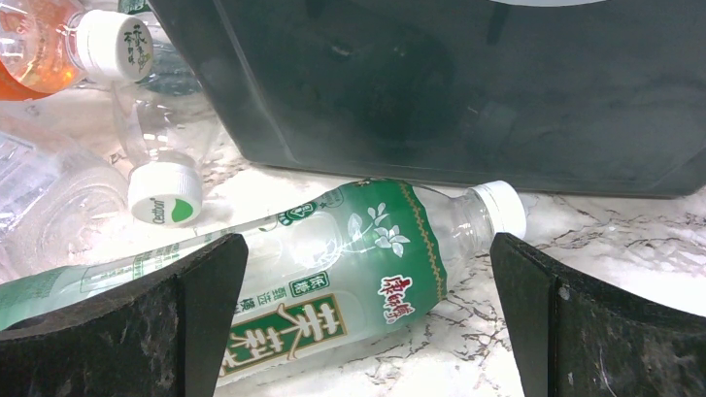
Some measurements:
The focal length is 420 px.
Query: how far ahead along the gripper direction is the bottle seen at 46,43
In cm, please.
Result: ~9 centimetres
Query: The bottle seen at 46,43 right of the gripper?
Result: no
